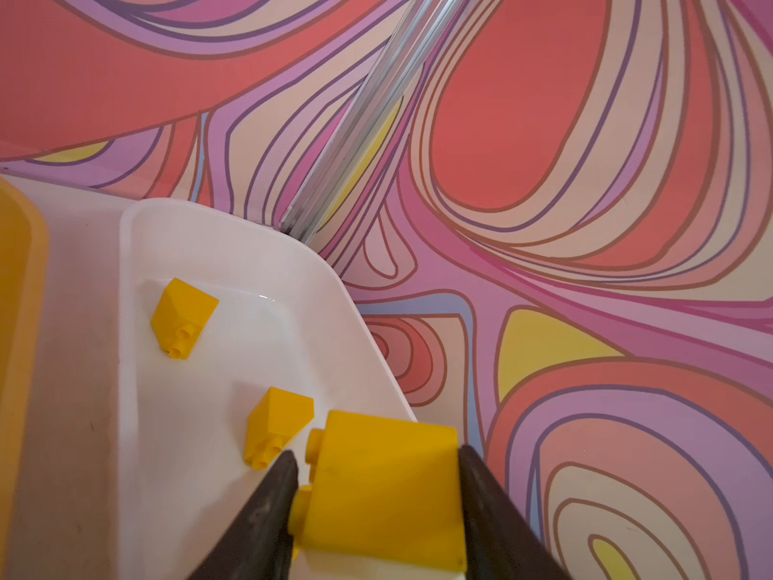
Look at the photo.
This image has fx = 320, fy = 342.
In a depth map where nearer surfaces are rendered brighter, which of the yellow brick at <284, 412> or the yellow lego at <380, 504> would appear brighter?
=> the yellow lego
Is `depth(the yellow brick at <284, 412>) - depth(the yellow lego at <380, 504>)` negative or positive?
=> positive
